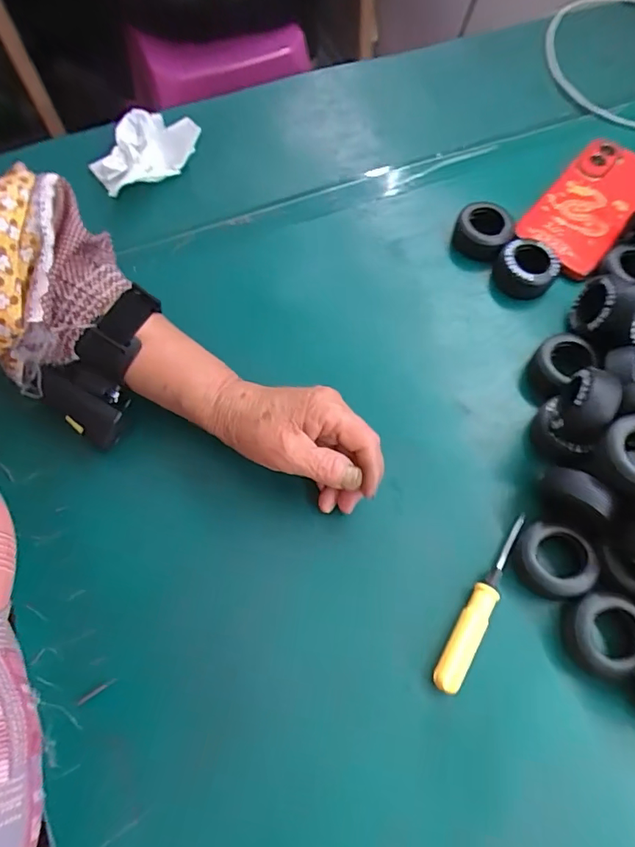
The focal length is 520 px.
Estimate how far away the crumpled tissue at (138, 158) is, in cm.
47.0
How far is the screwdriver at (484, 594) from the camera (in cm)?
33.7
